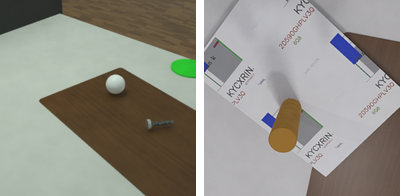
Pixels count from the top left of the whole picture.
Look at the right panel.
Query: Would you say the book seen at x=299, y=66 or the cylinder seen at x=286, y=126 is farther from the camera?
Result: The book
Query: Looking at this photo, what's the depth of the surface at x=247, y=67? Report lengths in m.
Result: Roughly 0.278 m
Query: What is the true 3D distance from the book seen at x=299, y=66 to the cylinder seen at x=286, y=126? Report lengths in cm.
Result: Roughly 8.9 cm
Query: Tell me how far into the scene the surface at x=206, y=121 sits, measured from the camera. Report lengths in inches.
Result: Roughly 12.2 in
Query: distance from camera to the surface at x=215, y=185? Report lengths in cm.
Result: Roughly 33.8 cm
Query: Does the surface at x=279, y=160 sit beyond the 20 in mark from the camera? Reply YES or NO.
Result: NO
